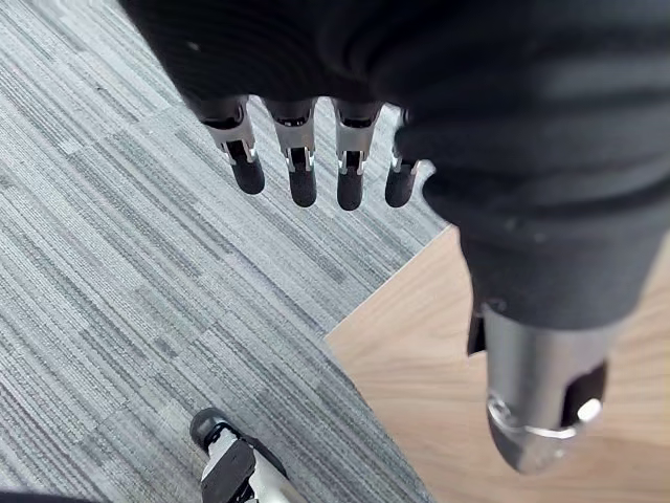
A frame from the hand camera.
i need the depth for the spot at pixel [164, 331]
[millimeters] Close to 573 mm.
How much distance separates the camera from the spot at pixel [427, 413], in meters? Estimated at 0.397 m.
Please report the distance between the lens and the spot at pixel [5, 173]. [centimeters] The depth is 60.6 cm.
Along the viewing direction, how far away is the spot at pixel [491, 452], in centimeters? About 32.8 cm from the camera.
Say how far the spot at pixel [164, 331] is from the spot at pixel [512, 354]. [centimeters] Roughly 63.2 cm.
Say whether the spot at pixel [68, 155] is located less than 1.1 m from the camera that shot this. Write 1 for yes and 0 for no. 1
